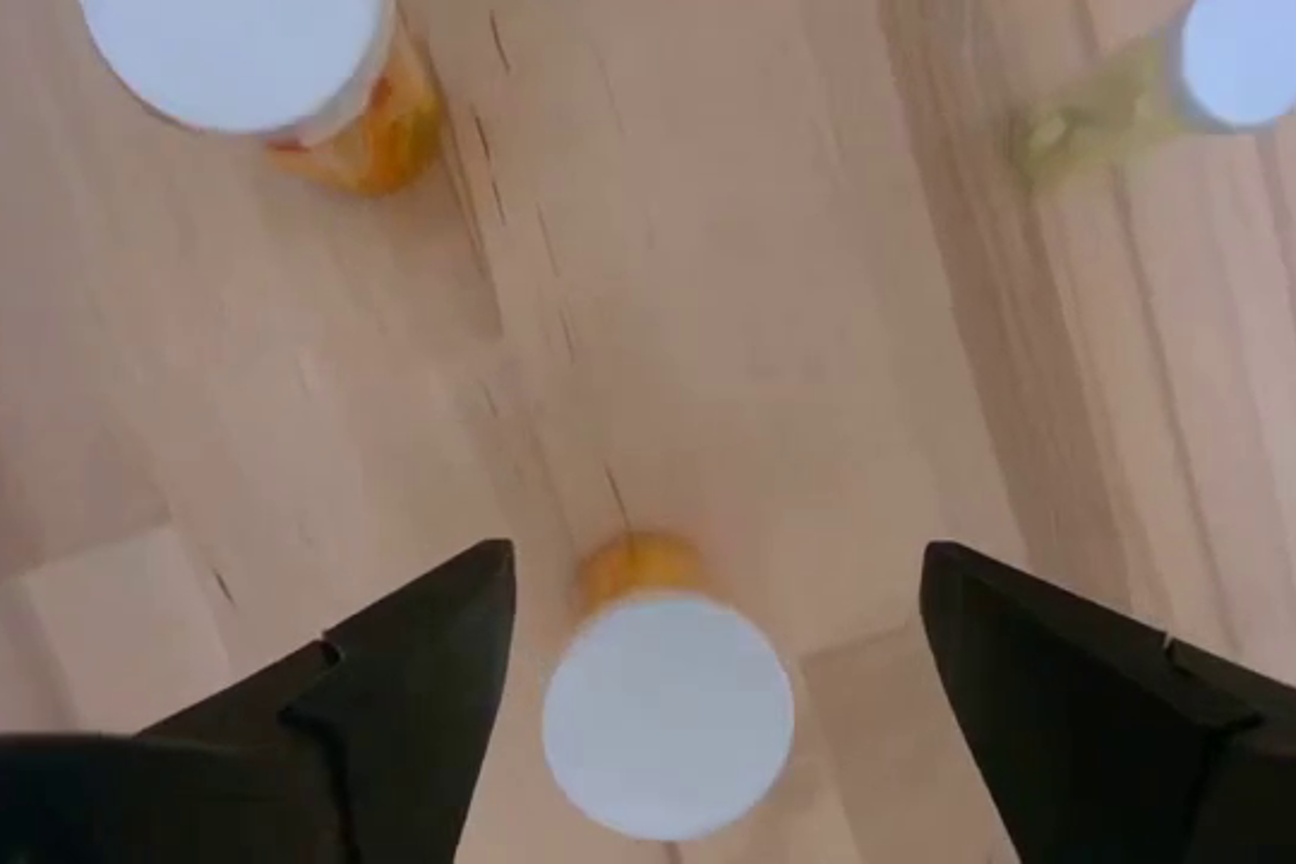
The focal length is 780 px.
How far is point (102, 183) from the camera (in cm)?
17.9
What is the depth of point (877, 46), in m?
0.189
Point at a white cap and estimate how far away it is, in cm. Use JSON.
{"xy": [668, 709], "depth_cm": 13.4}
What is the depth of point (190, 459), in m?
0.187
